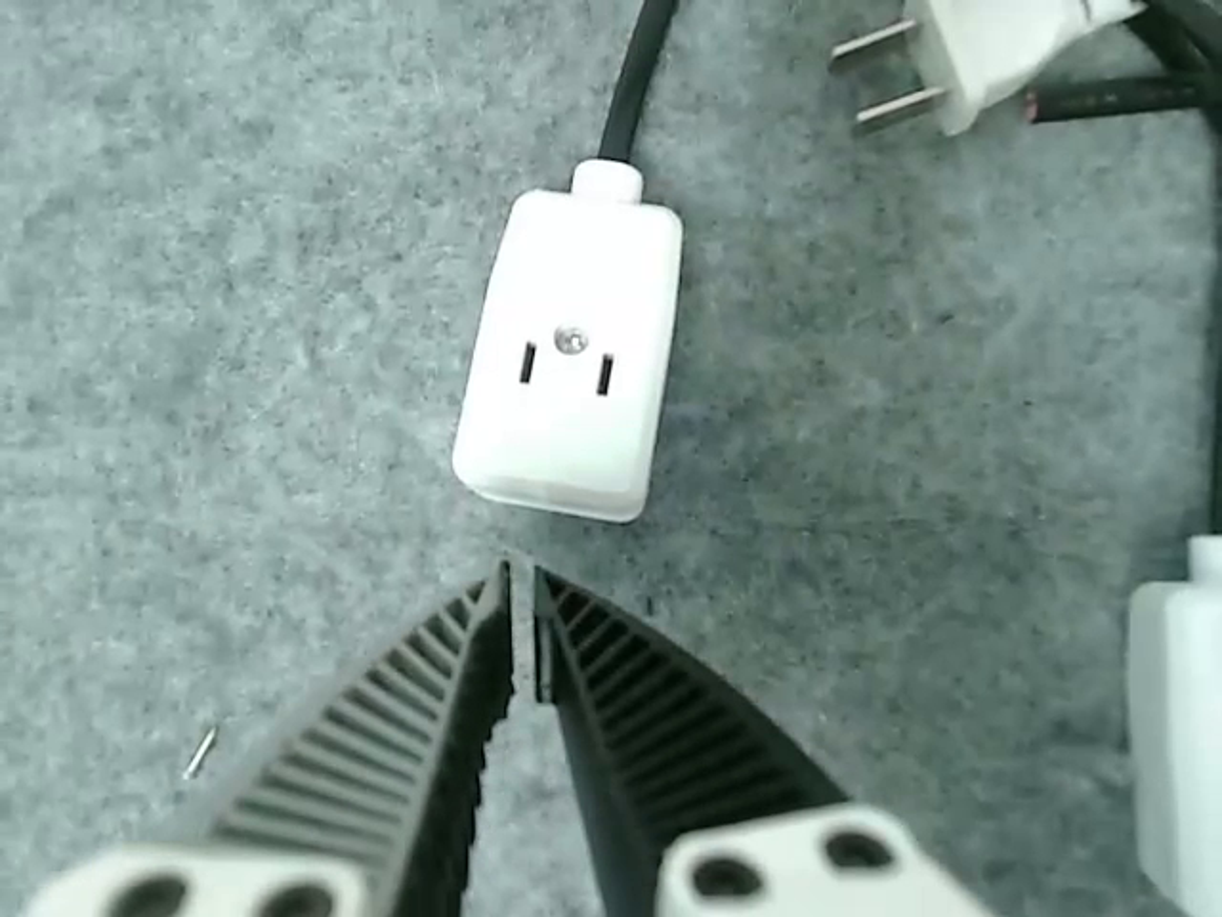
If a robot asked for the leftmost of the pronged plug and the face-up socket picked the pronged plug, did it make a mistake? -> yes
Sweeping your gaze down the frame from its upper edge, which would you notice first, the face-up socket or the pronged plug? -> the pronged plug
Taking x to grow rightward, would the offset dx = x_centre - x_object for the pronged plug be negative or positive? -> negative
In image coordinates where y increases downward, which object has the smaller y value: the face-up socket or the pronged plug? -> the pronged plug
